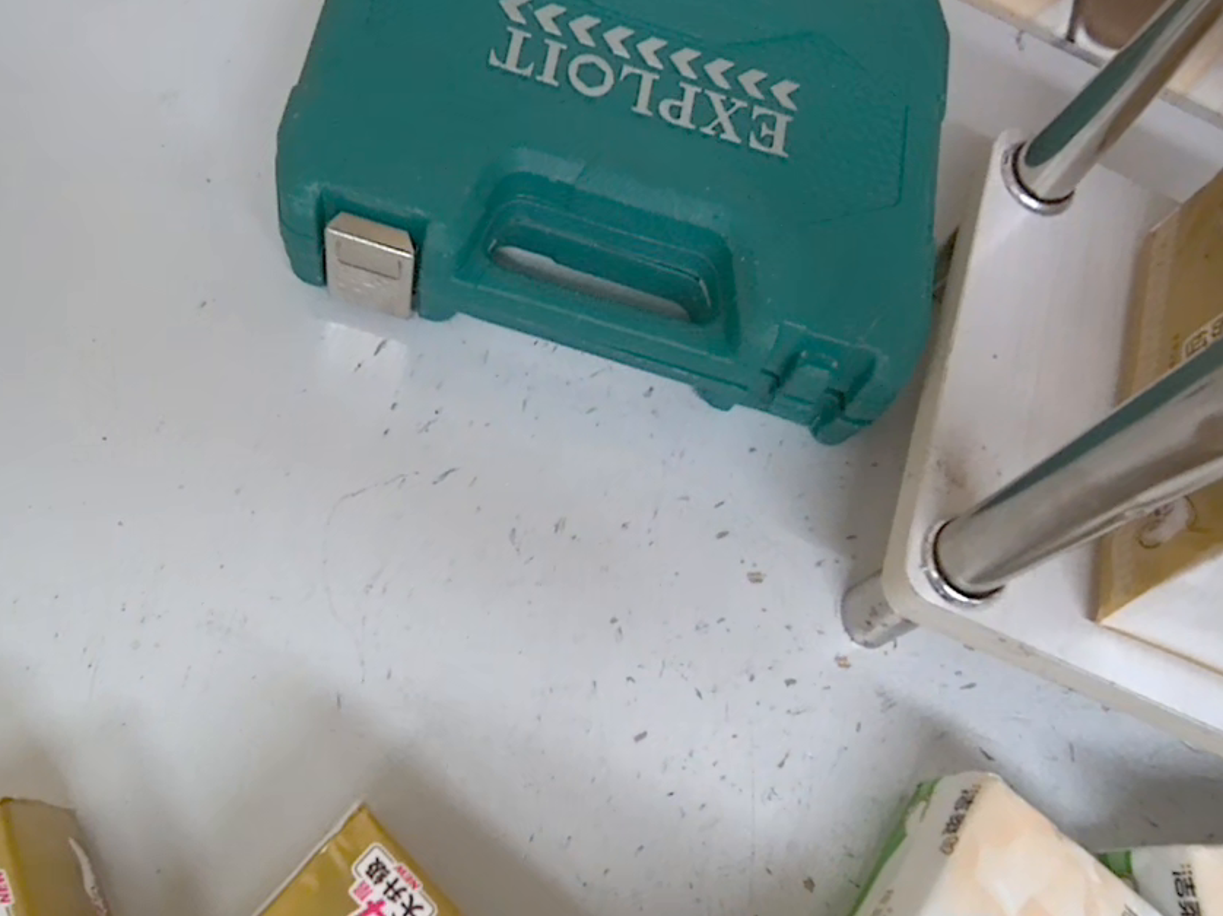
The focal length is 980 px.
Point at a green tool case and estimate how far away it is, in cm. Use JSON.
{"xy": [612, 105], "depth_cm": 36.2}
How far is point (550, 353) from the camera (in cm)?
39.2
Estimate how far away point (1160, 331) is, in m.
0.341
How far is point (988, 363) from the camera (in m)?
0.350
